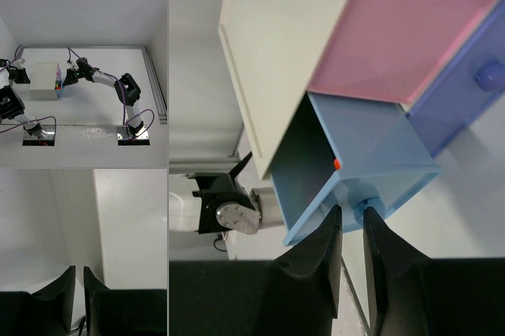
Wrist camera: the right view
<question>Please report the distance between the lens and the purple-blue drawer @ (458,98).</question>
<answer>0.189 meters</answer>
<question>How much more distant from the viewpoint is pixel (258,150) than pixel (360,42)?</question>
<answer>0.063 meters</answer>
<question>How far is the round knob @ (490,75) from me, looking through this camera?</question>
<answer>0.171 meters</answer>
